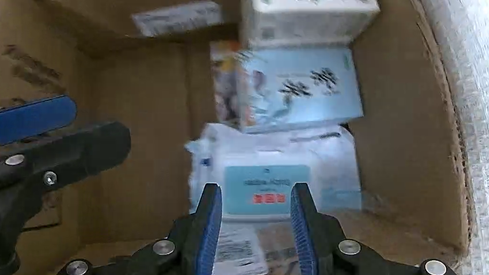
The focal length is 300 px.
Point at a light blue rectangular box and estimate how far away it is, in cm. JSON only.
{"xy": [304, 86], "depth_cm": 20.3}
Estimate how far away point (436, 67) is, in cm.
13.9
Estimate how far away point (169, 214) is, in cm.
23.6
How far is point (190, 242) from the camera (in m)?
0.081
